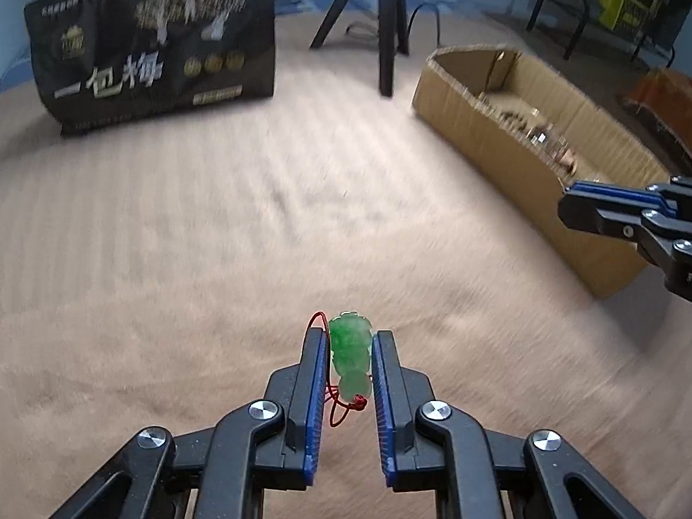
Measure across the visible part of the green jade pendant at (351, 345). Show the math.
Actual size: about 3.0 cm
Edges: (349, 311), (355, 396)
Size in pixels = sqrt((355 - 349)^2 + (396 - 311)^2) = 85 px
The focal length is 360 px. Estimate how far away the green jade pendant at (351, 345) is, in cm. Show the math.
Distance = focal length * actual size / size in pixels = 360 * 3.0 / 85 = 12.7 cm
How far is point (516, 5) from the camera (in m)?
1.633
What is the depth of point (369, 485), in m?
0.158
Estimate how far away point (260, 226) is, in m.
0.238
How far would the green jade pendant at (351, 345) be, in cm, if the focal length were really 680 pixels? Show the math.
Distance = focal length * actual size / size in pixels = 680 * 3.0 / 85 = 24.0 cm
